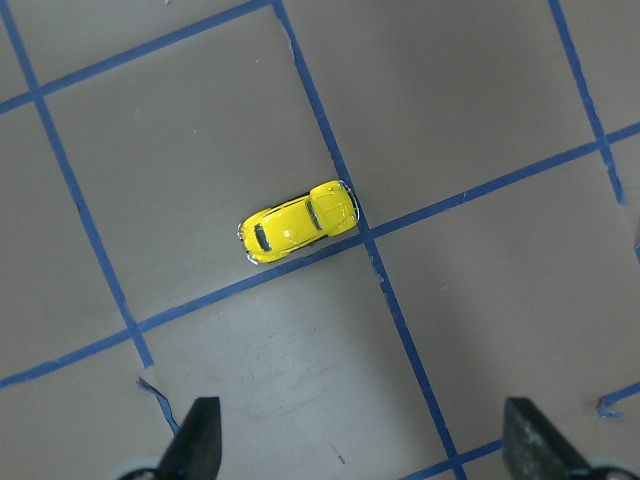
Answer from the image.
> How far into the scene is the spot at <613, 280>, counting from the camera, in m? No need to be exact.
0.45 m.
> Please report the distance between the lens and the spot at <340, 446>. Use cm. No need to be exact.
45 cm.
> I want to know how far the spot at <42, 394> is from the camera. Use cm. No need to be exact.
45 cm.
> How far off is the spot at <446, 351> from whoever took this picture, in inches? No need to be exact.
18 in.
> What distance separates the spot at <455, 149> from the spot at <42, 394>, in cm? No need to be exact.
46 cm.
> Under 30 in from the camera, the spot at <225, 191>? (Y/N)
Y.
